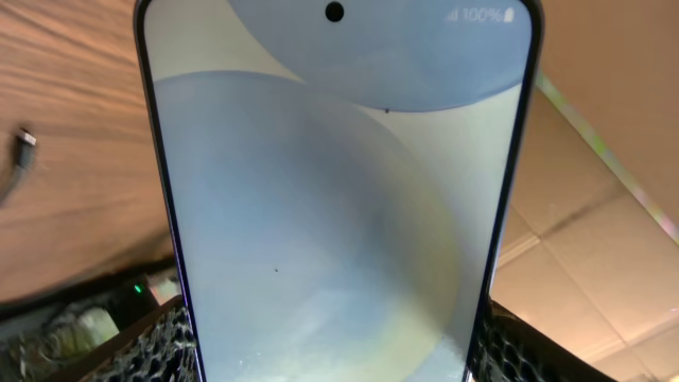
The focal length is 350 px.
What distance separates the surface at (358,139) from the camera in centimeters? 6.9
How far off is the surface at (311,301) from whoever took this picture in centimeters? 8.4
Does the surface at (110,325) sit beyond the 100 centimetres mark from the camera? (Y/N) N
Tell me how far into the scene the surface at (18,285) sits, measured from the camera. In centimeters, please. 36.8
